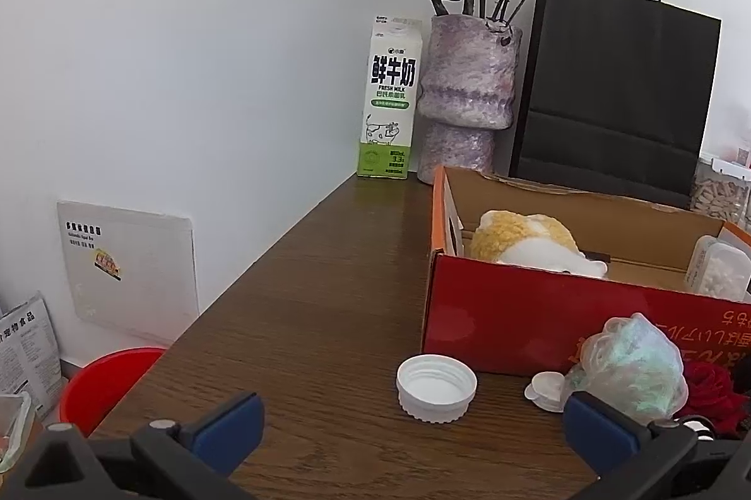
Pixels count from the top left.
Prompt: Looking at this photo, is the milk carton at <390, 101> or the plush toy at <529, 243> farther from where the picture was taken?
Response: The milk carton.

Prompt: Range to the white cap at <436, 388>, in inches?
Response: 9.1 in.

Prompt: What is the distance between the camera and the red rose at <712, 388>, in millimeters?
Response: 219 mm.

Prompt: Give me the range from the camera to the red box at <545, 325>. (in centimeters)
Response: 25.2 cm.

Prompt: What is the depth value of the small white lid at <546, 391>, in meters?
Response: 0.248 m.

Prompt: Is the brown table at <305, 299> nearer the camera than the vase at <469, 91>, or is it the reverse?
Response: The brown table.

